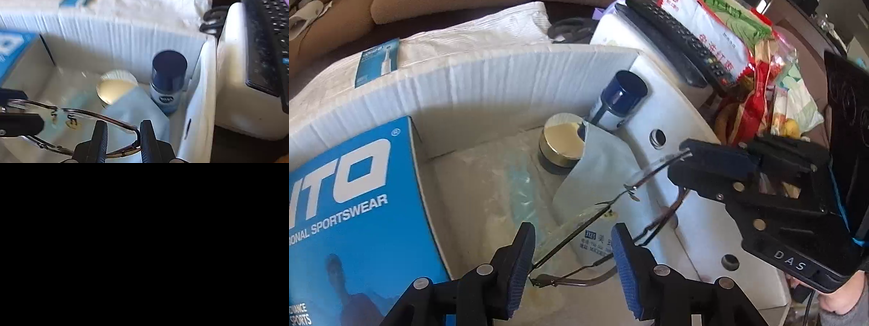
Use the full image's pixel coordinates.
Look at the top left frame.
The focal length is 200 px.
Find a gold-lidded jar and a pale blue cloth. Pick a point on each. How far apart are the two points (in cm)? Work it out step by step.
Gold-lidded jar: at (115, 90), depth ≈ 22.8 cm
Pale blue cloth: at (139, 112), depth ≈ 21.4 cm
Offset across the image ≈ 3.6 cm
Depth offset = 22.8 - 21.4 = 1.4 cm
Distance = √(offset across the image² + depth offset²) = √(3.6² + 1.4²) = 3.9 cm
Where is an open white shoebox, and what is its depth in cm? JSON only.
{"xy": [123, 28], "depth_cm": 21.6}
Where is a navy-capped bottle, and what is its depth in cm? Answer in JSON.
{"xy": [168, 77], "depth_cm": 17.8}
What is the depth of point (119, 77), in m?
0.236
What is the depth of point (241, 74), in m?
0.163
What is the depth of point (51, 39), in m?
0.266
